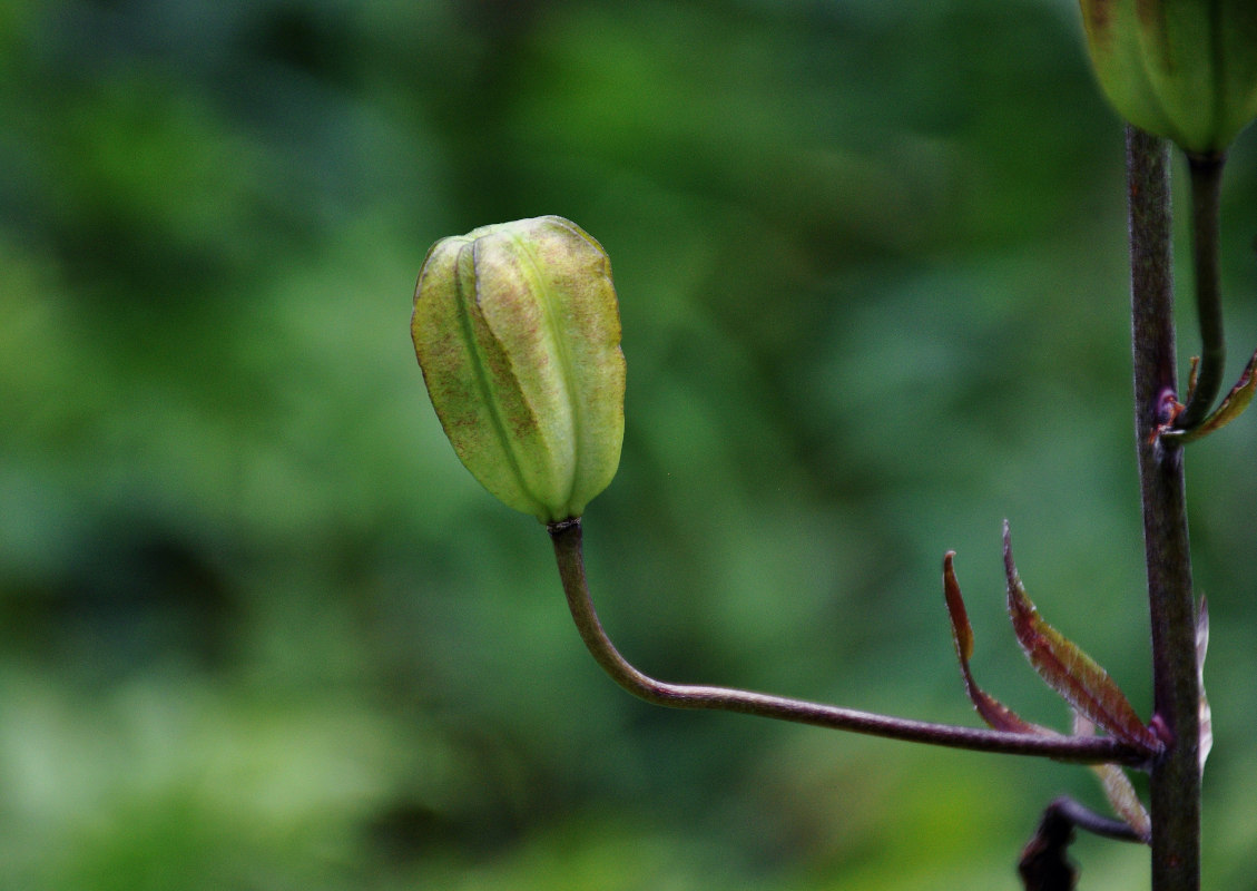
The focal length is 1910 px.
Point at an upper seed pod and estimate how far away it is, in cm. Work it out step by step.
Location: (524, 360)
Edge pixels: (497, 226), (557, 520)
Size in pixels = sqrt((557 - 497)^2 + (520 - 226)^2) = 300 px
Actual size: about 3.4 cm
Distance = focal length * actual size / size in pixels = 1910 * 3.4 / 300 = 21.6 cm
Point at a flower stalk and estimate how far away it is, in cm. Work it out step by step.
Location: (793, 705)
Edge pixels: (572, 615), (1140, 765)
Size in pixels = sqrt((1140 - 572)^2 + (765 - 615)^2) = 587 px
Actual size: about 6.6 cm
Distance = focal length * actual size / size in pixels = 1910 * 6.6 / 587 = 21.5 cm
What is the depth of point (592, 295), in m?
0.218
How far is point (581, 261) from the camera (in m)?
0.217
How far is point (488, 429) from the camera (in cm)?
22.1
